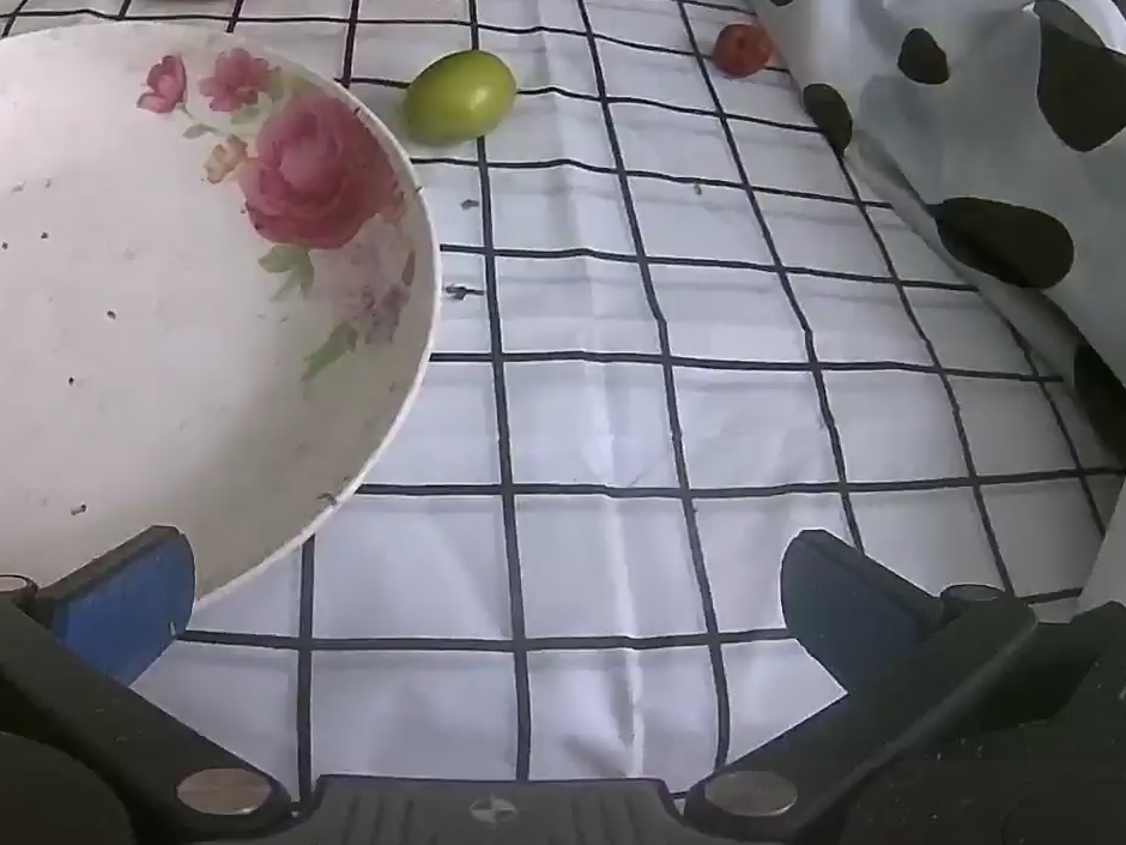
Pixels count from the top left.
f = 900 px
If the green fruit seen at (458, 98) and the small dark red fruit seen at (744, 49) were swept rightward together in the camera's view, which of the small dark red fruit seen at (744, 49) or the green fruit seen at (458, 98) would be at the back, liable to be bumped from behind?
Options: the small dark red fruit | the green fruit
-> the green fruit
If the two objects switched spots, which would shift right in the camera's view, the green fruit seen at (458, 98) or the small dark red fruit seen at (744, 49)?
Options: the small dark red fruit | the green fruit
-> the green fruit
